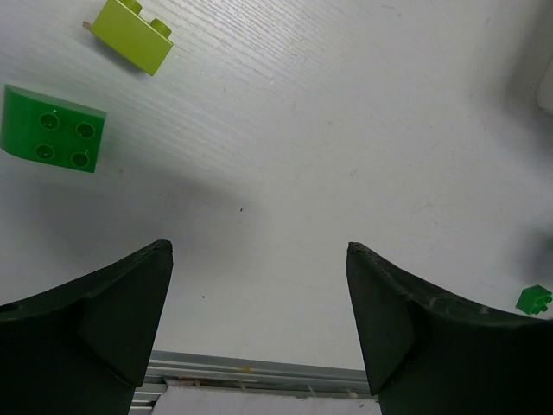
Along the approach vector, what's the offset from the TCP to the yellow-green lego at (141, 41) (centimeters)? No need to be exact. 8 cm
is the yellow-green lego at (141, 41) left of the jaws Yes
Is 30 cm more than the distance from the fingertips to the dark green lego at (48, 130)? Yes
